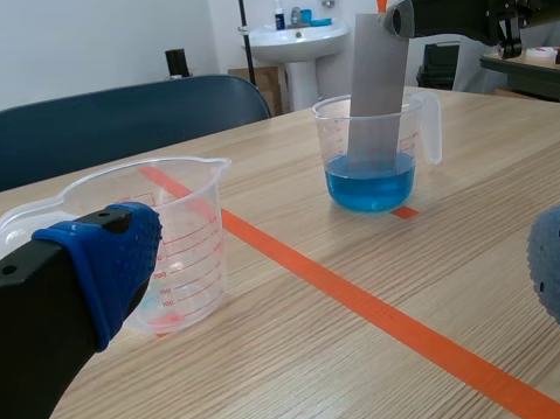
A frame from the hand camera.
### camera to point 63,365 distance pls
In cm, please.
Around 8.2 centimeters.

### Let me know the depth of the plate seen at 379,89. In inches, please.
Around 14.8 inches.

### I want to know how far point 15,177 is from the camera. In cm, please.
Around 62.5 centimeters.

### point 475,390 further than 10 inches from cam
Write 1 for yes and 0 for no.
0

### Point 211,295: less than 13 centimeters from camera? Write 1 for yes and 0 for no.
0

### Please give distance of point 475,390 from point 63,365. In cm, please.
Around 19.3 centimeters.

